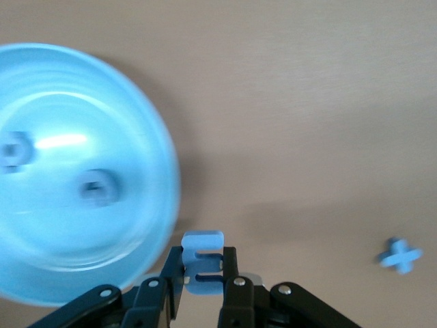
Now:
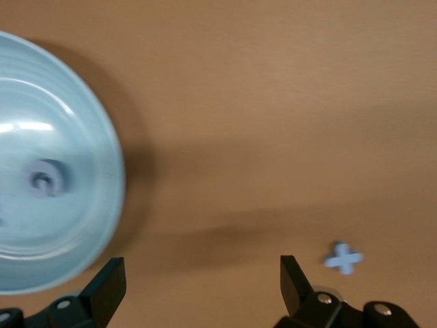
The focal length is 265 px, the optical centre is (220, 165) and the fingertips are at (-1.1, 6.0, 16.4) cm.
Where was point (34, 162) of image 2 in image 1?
[86, 172]
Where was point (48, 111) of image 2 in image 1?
[98, 122]
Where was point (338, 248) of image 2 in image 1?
[395, 245]
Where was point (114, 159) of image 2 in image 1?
[166, 164]
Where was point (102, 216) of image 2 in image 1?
[155, 222]
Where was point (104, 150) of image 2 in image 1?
[156, 155]
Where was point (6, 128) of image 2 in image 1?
[55, 141]
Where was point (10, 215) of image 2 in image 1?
[63, 227]
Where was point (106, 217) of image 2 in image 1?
[160, 222]
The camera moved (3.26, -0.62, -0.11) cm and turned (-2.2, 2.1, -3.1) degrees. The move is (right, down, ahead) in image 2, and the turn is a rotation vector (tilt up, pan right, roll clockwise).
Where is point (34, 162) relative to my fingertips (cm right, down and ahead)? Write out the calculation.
In image 1: (86, 172)
Lens distortion: small
Corrected for the turn = (86, 172) rotated by (2.2, -2.1, 3.1) degrees = (74, 154)
Disparity in x = 74 − 34 = 40 px
Pixels from centre = 74 − 220 = -146 px
Depth = (focal length × move right − pixels from centre × move ahead) ÷ disparity = (265 × 3.26 − (-146) × (-0.11)) ÷ 40 = (863.9 − 16.06) ÷ 40 = 847.84 ÷ 40 = 21.2 cm
Right of the camera = (x − centre x) × depth ÷ focal length = (34 − 220) × 21.2 ÷ 265 = -14.9 cm
Down from the camera = (y − centre y) × depth ÷ focal length = (162 − 165) × 21.2 ÷ 265 = -0.2 cm
From the fingertips = (right, down, depth) − fingertips = (-14.9, -0.2, 21.2) − (-1.1, 6.0, 16.4) = (-13.8, -6.2, 4.8) cm
Between the fingers? no
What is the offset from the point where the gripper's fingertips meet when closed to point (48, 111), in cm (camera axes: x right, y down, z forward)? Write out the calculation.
In image 1: (98, 122)
Lens distortion: small
Corrected for the turn = (98, 122) rotated by (2.2, -2.1, 3.1) degrees = (88, 104)
Disparity in x = 88 − 48 = 40 px
Pixels from centre = 88 − 220 = -132 px
Depth = (focal length × move right − pixels from centre × move ahead) ÷ disparity = (265 × 3.26 − (-132) × (-0.11)) ÷ 40 = (863.9 − 14.52) ÷ 40 = 849.38 ÷ 40 = 21.2 cm
Right of the camera = (x − centre x) × depth ÷ focal length = (48 − 220) × 21.2 ÷ 265 = -13.8 cm
Down from the camera = (y − centre y) × depth ÷ focal length = (111 − 165) × 21.2 ÷ 265 = -4.3 cm
From the fingertips = (right, down, depth) − fingertips = (-13.8, -4.3, 21.2) − (-1.1, 6.0, 16.4) = (-12.7, -10.3, 4.8) cm
Between the fingers? no
